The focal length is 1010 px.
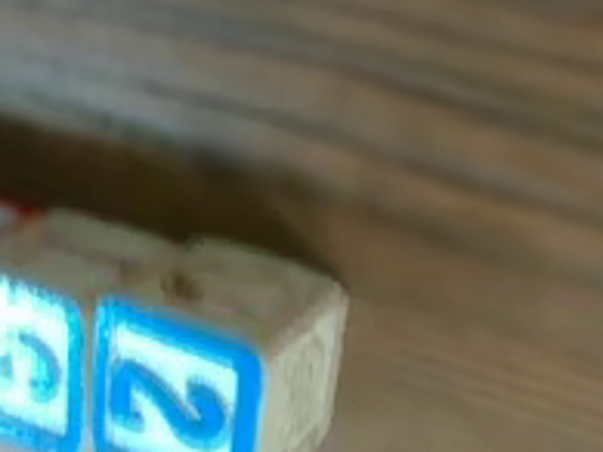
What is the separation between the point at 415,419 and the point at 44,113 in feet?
0.283

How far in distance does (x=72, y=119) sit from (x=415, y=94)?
0.066m

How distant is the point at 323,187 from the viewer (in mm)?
165

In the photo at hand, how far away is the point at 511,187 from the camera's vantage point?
0.496 feet

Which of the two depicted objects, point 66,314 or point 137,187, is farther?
point 137,187

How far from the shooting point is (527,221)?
5.97 inches

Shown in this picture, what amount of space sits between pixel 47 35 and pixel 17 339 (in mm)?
55

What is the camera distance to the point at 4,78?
0.188 m

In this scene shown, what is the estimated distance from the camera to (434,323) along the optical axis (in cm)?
16.4

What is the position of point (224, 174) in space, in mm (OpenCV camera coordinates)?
(-13, -9, 173)

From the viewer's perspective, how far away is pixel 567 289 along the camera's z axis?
0.152 m

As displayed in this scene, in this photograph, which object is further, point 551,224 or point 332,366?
point 332,366

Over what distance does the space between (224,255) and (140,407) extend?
0.031 metres

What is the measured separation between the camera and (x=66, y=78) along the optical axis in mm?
182

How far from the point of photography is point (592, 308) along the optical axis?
0.495ft

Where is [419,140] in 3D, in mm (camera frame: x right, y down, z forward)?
(18, -13, 156)

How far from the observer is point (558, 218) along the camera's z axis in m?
0.149

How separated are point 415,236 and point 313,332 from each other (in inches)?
0.88

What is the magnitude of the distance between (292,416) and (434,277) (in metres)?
0.032

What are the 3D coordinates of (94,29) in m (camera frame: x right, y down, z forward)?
(-0.035, -0.033, 0.176)

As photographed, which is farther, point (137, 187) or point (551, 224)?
point (137, 187)
